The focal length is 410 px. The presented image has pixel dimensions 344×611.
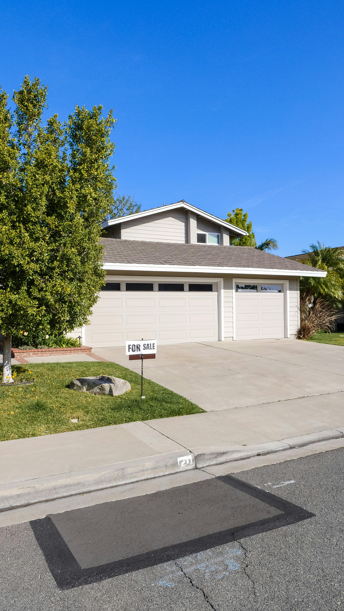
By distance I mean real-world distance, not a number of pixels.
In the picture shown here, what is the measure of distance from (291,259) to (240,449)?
2521cm

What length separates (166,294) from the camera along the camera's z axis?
15602 mm

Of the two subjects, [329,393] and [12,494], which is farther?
[329,393]

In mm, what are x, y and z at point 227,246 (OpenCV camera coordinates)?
(2667, -2820, 19734)

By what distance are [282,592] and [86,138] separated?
310 inches

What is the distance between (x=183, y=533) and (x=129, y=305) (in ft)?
38.4

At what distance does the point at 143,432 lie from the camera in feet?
19.4

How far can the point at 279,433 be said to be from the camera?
6020 millimetres

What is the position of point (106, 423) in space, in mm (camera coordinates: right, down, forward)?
(-1010, 1821, 6316)

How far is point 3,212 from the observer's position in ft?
24.1

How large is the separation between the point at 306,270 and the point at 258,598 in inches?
651

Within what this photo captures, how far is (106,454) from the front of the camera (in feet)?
16.6

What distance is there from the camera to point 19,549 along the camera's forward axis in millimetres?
3285

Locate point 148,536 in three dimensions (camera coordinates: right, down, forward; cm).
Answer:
(-20, 195, 346)

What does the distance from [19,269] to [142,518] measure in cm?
507

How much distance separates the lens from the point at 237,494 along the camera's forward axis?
4.24m

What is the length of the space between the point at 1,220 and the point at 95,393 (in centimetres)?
361

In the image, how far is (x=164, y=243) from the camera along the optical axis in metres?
18.3

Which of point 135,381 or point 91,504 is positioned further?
point 135,381

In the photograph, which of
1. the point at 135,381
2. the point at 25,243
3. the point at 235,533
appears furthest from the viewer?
the point at 135,381

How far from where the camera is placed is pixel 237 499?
411 centimetres

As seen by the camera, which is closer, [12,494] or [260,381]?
[12,494]

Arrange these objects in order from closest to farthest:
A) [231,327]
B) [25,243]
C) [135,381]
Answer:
[25,243], [135,381], [231,327]
